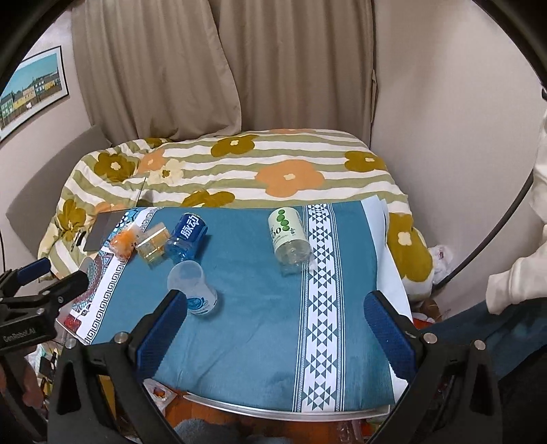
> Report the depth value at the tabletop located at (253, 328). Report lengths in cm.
Somewhere near 30.0 centimeters.
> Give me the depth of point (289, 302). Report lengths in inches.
About 12.9 inches from the camera.
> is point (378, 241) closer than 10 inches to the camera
Nope
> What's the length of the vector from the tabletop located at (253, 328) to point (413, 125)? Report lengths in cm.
108.2 centimeters
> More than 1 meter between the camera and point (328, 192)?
Nope
